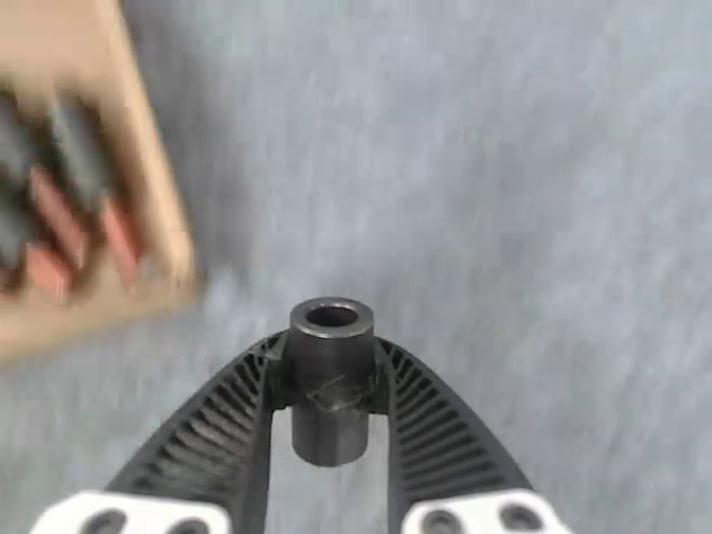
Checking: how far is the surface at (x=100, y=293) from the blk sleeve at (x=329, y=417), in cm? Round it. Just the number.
11
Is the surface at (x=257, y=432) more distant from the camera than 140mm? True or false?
False.
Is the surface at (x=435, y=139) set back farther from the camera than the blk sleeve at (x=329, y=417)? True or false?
True.
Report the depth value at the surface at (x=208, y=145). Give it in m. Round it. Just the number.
0.20
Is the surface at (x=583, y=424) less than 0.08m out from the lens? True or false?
False.
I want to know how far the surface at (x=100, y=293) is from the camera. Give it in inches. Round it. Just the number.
7
